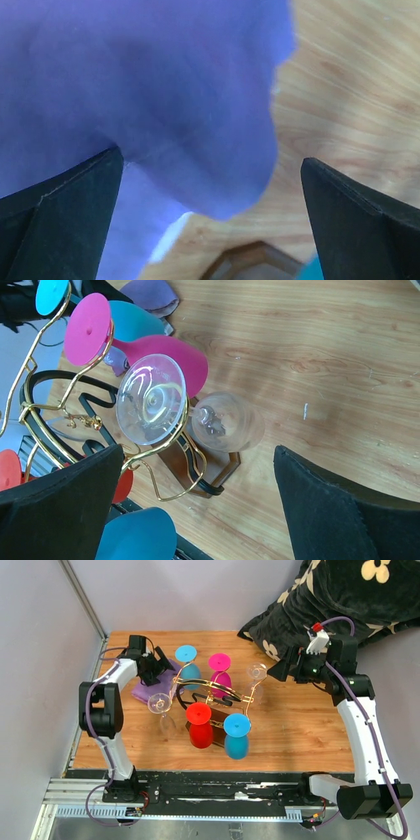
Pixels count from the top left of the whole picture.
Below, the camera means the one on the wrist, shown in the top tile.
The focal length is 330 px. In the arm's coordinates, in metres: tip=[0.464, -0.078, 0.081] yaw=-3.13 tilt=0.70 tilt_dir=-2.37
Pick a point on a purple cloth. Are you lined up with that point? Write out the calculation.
Purple cloth: pixel (122, 64)
Where the gripper would land if lowered straight down: (155, 110)
Error right in the picture: about -0.027 m
Error up in the picture: about 0.039 m
Picture right, in the arm's axes = (cos(yaw), sin(yaw)) = (cos(-3.13), sin(-3.13)) = (-1.000, -0.012)
Picture up, in the arm's axes = (-sin(yaw), cos(yaw)) = (0.012, -1.000)
Move = error right * picture right + error up * picture up = -0.027 * (-1.000, -0.012) + 0.039 * (0.012, -1.000) = (0.027, -0.039) m
Goal = tip + move = (0.464, -0.078) + (0.027, -0.039) = (0.491, -0.117) m
Length of the move = sqrt(0.027^2 + (-0.039)^2) = 0.047 m
Lined up (within 0.02 m)? 0.047 >= 0.02, so no
